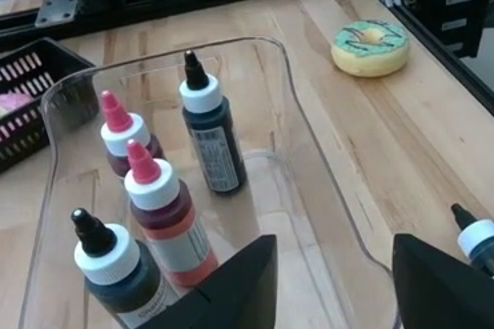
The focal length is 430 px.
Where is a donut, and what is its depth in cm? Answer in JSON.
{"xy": [370, 45], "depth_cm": 44.4}
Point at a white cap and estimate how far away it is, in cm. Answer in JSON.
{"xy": [107, 268], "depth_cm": 20.5}
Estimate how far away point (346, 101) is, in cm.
42.9
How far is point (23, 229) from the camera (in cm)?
34.9
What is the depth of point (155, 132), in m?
0.422
